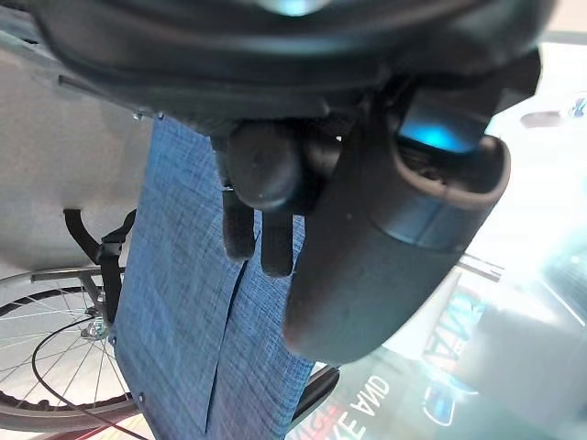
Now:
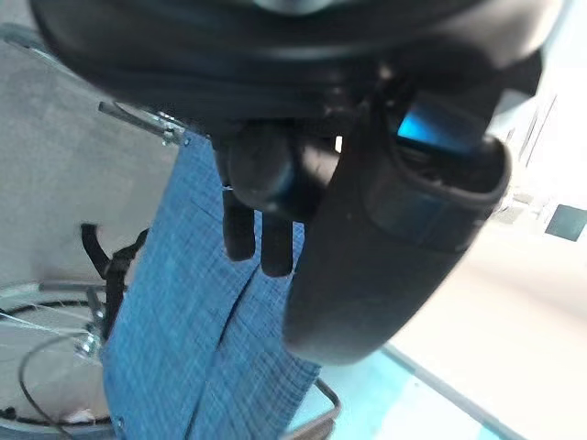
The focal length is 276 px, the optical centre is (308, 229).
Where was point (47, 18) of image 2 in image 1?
on the gripper
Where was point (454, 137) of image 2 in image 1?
on the gripper
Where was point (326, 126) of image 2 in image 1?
on the gripper
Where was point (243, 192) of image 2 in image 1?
on the gripper
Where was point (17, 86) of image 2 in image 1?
out of view
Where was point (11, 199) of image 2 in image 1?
out of view
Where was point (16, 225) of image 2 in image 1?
out of view
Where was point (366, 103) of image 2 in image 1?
on the gripper
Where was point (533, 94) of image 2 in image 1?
on the gripper
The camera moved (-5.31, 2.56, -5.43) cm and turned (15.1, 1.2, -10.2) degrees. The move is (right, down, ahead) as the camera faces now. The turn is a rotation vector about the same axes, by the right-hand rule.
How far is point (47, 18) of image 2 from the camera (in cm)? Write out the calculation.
In image 1: it moves with the camera, so can't triangulate
Depth by eye: about 4.0 cm
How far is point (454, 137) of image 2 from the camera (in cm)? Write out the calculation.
In image 1: it moves with the camera, so can't triangulate
Depth by eye: about 4.8 cm
